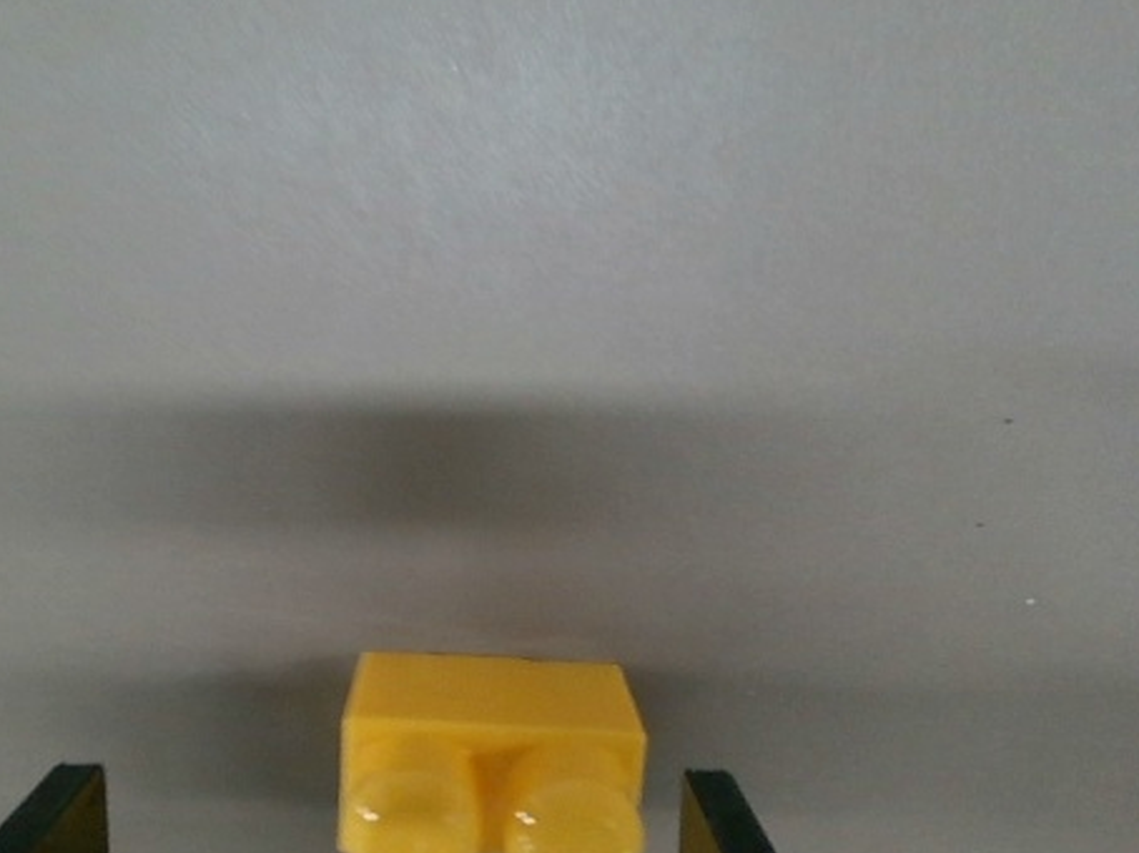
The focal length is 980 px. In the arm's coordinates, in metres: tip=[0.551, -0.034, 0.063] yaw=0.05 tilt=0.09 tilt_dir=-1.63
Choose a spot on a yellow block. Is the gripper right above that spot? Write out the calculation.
Yellow block: at (490, 776)
Going straight down, the gripper lands at: (419, 626)
Gap right in the picture ≈ 0.016 m
Gap up in the picture ≈ -0.020 m
Picture right, in the arm's axes = (cos(yaw), sin(yaw)) = (cos(0.05), sin(0.05)) = (0.999, 0.050)
Picture up, in the arm's axes = (-sin(yaw), cos(yaw)) = (-0.050, 0.999)
Move = gap right × picture right + gap up × picture up = 0.016 × (0.999, 0.050) + (-0.020) × (-0.050, 0.999) = (0.017, -0.019) m
Target = tip + move = (0.551, -0.034) + (0.017, -0.019) = (0.568, -0.053) m
Distance to move = √(0.017² + (-0.019)²) = 0.025 m
Lined up (within 0.02 m)? 0.025 ≥ 0.02, so no
